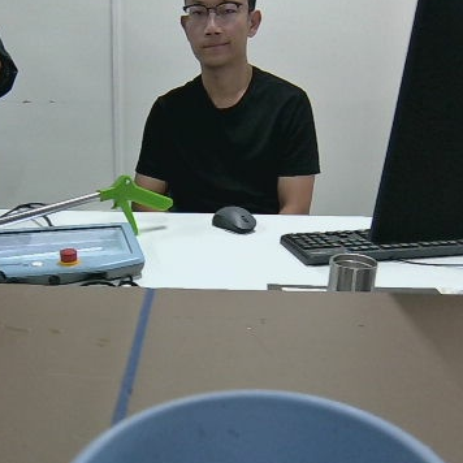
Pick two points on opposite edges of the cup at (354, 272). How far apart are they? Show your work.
Real size ≈ 5.5 cm
Endpoints: (329, 272), (376, 272)
Size in the image = 376 - 329 = 47 px
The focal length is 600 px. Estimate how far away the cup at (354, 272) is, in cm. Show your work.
Distance = focal length × real size / size in the image = 600 × 5.5 / 47 = 70.2 cm
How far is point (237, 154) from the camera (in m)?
1.543
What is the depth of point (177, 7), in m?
2.331
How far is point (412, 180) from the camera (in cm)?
72.1
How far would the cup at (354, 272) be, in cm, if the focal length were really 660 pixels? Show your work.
Distance = focal length × real size / size in the image = 660 × 5.5 / 47 = 77.2 cm
